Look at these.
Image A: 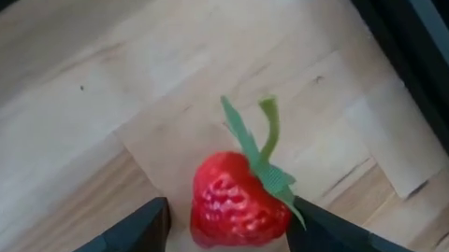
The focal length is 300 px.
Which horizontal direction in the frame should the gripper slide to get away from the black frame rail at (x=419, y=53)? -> left
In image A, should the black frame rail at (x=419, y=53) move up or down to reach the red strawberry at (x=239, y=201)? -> down
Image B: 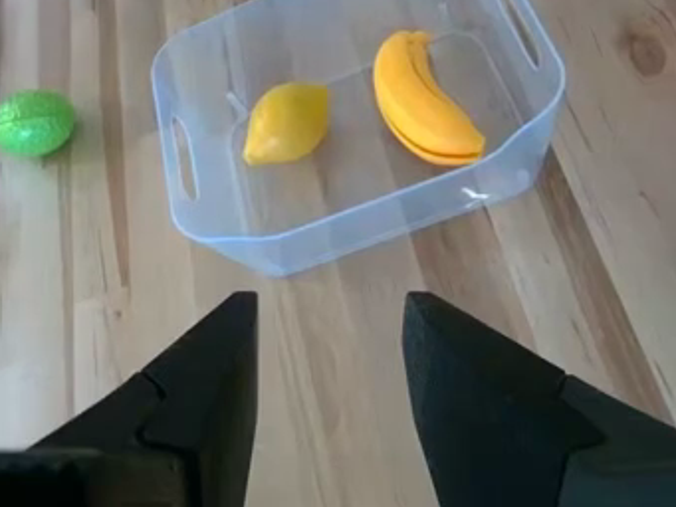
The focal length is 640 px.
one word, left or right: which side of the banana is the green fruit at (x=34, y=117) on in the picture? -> left
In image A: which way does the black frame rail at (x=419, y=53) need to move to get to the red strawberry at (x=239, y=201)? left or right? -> left
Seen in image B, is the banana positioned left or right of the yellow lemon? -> right
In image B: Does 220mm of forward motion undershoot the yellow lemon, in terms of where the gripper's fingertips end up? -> yes
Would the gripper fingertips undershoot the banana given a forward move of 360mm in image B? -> no
